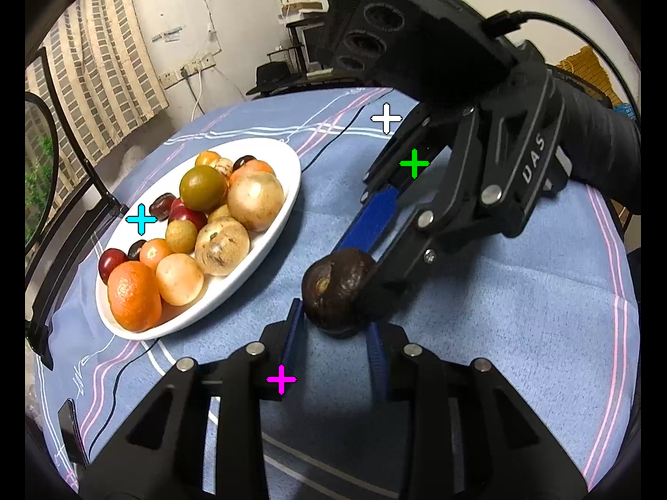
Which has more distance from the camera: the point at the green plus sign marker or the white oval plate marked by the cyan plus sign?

the white oval plate marked by the cyan plus sign

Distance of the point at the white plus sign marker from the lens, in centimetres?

28.5 centimetres

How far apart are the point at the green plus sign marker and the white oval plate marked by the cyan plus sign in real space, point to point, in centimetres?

31.2 centimetres

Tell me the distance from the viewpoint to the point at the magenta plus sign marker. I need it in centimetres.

6.9 centimetres

